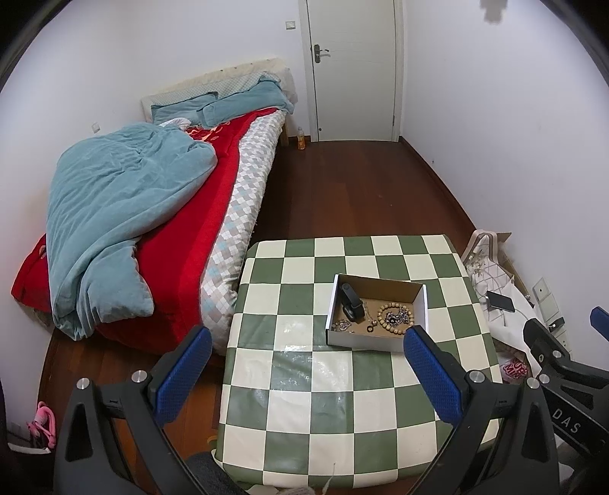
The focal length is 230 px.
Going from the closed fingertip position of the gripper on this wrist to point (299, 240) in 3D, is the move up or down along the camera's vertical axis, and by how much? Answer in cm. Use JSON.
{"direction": "up", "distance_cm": 8.0}

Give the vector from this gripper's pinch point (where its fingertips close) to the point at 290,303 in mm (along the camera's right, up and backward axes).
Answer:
(-33, -60, -352)

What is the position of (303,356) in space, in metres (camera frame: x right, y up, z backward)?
(-0.006, -0.181, -0.404)

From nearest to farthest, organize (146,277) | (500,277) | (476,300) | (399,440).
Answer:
(399,440) → (476,300) → (146,277) → (500,277)

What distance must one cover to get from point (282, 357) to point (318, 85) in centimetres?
218.2

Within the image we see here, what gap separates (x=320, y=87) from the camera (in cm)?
171.0

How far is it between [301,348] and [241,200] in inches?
20.93

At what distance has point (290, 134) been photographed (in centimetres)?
208.6

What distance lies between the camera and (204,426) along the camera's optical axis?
2.096 feet

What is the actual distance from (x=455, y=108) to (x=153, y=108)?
2.626 metres

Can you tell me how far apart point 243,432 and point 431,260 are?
559mm

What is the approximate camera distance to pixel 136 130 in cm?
89.8

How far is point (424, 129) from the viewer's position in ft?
4.997

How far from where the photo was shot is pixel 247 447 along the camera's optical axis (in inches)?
11.42

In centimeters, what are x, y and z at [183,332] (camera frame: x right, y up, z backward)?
(-30.8, -18.5, -50.6)

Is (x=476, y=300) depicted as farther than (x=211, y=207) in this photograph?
No

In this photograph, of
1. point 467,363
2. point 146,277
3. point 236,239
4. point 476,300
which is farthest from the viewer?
point 236,239

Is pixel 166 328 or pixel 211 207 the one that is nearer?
pixel 166 328

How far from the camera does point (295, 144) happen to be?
2133mm

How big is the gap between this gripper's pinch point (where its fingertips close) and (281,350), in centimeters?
32.0

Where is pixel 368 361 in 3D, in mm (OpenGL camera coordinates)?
(113, -189, -387)

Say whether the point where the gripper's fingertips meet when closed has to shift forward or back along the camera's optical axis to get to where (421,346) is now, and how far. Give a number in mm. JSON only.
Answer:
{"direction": "back", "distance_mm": 41}

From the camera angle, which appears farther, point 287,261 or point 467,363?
point 287,261

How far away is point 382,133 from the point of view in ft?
6.717

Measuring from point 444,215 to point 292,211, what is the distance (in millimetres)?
976

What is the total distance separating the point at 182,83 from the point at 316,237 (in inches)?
79.26

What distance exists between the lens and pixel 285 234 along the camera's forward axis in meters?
1.256
